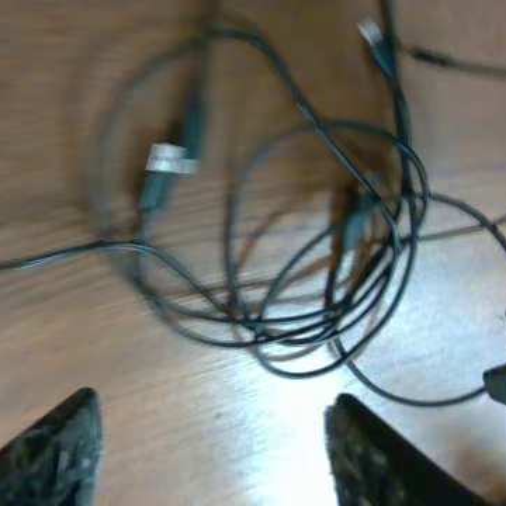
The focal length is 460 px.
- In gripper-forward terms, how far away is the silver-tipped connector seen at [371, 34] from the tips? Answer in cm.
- ~20.5 cm
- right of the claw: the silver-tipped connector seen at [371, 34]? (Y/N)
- Y
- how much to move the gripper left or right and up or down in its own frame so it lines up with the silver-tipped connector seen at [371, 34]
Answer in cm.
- 8.1 cm to the right and 7.1 cm up
